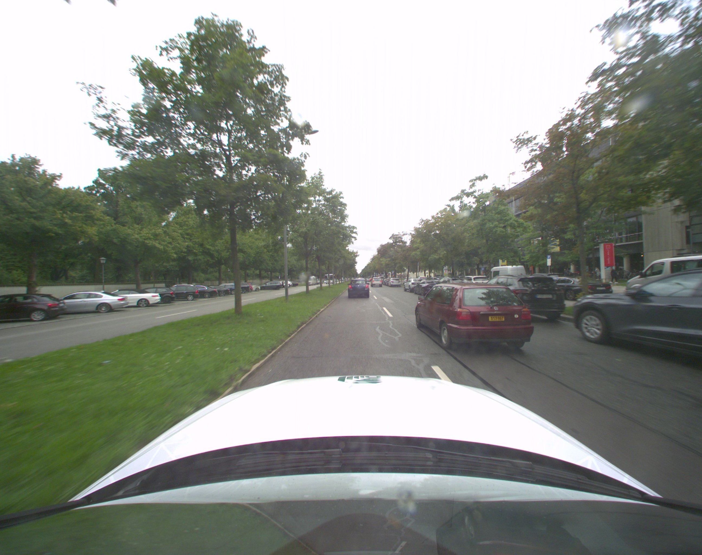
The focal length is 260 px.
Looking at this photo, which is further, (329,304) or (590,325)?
(329,304)

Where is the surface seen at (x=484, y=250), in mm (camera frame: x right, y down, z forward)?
(8033, -1569, 16461)

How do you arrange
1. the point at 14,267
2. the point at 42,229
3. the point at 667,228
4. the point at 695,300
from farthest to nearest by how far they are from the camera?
the point at 14,267, the point at 667,228, the point at 42,229, the point at 695,300

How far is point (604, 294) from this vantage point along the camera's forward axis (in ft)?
19.2

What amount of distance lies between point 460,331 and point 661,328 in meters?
3.49

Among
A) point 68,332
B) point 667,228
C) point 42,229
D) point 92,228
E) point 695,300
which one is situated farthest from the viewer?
point 667,228

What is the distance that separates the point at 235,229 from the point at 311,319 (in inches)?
160

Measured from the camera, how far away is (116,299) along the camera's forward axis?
1732cm

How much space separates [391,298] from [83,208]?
2249 cm

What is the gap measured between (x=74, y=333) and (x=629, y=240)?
1928 inches

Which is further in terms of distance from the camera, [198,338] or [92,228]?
[92,228]

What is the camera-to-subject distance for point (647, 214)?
28690 millimetres

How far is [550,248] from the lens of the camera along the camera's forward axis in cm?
3456

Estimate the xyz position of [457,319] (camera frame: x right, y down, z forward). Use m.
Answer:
(1.92, 0.81, 4.98)

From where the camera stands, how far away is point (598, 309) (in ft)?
19.4

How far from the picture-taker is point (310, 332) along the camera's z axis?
7448mm

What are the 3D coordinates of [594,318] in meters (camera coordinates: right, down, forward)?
(5.45, 0.96, 6.00)

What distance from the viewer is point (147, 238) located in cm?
2264

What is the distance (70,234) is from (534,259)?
4454cm

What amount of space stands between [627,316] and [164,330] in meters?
11.1

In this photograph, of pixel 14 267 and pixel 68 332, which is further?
pixel 14 267

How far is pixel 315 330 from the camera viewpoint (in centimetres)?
779

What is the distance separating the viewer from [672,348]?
14.7ft
